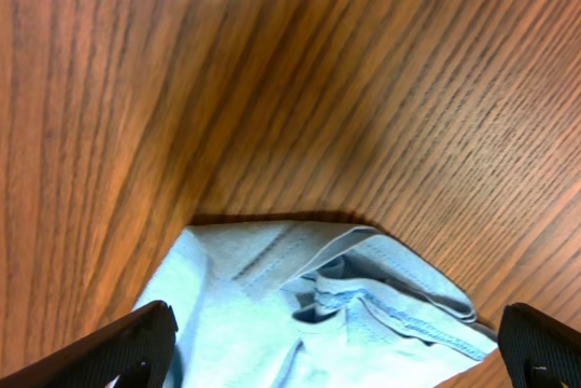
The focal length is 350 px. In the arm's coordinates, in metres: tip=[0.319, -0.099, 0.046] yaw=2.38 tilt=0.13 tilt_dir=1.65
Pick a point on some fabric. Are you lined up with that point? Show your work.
Fabric: pixel (314, 307)
Spot straight below the gripper: (324, 213)
Gap right in the image ≈ -0.006 m
Gap up in the image ≈ -0.042 m
Image right, in the arm's axes = (cos(yaw), sin(yaw)) = (cos(2.38), sin(2.38)) = (-0.724, 0.690)
Image up, in the arm's axes = (-sin(yaw), cos(yaw)) = (-0.690, -0.724)
Move = gap right × image right + gap up × image up = -0.006 × (-0.724, 0.690) + (-0.042) × (-0.690, -0.724) = (0.033, 0.026) m
Goal = tip + move = (0.319, -0.099) + (0.033, 0.026) = (0.352, -0.073) m
Length of the move = √(0.033² + 0.026²) = 0.042 m
Lined up (within 0.02 m)? 0.042 ≥ 0.02, so no
